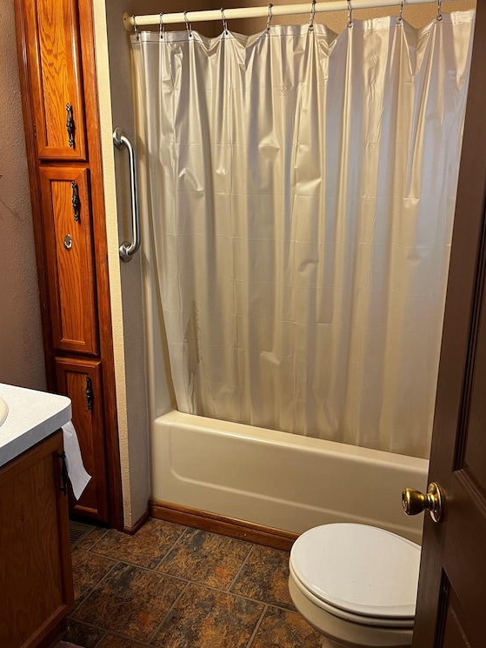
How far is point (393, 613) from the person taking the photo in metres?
1.32

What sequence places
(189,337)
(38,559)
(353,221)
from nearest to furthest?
(38,559) → (353,221) → (189,337)

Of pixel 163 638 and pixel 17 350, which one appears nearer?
pixel 163 638

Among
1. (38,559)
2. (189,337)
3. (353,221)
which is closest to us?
(38,559)

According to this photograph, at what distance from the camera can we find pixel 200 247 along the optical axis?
2099 millimetres

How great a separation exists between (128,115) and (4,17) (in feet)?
1.69

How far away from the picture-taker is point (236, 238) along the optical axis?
2049 millimetres

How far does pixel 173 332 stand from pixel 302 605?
1137 millimetres

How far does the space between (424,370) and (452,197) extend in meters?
0.62

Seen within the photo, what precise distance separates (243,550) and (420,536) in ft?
2.30

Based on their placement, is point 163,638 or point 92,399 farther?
point 92,399

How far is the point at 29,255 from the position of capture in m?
2.10

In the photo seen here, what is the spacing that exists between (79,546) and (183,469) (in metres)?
0.51

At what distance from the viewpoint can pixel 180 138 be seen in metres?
1.99

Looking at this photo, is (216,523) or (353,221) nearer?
(353,221)

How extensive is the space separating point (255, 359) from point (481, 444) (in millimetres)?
1437

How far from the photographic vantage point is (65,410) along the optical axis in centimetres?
151

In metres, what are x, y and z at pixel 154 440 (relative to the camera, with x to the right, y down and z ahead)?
(-0.38, 0.50, 2.32)

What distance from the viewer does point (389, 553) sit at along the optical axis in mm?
1525

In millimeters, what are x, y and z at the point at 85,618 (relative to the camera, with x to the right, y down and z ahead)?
(-537, 1006, 1855)

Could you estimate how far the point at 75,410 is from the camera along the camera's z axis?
2.22 metres

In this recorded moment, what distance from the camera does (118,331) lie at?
207 centimetres

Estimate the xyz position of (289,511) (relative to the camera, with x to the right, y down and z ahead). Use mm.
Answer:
(189, 753, 2152)
